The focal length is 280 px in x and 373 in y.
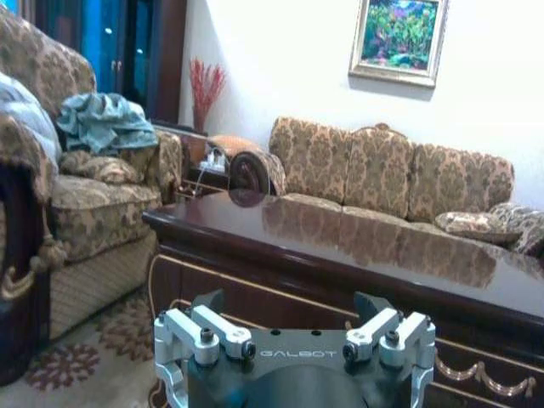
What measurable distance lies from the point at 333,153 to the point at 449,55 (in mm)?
1239

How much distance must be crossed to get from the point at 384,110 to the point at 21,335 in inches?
107.25

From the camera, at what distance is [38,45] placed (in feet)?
4.66

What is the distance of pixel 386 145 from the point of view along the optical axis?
2361 millimetres

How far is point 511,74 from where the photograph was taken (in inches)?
93.20

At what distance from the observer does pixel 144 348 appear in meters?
1.15

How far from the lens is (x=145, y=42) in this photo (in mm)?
2681

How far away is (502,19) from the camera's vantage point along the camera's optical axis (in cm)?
234.9

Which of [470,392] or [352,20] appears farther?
[352,20]

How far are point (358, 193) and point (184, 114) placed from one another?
1967 mm

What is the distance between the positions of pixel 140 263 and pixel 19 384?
1.936ft

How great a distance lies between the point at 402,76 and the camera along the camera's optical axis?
253.5cm

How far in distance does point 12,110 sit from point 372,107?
2.53 meters

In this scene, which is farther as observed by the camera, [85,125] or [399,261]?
[85,125]

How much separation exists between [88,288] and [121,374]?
0.33 metres

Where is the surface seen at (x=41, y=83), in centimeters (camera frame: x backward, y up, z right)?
(-141.2, 47.2, -120.6)

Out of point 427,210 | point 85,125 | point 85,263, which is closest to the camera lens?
point 85,263

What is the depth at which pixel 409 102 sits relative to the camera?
8.389 ft

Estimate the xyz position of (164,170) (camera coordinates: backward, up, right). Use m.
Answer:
(-1.515, 0.147, -0.611)

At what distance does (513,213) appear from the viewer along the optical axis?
1.90m

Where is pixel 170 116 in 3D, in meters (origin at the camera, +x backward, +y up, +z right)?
(-2.919, 0.710, -1.114)

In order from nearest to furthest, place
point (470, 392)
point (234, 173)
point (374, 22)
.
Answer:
point (470, 392) < point (234, 173) < point (374, 22)

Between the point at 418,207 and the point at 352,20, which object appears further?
the point at 352,20
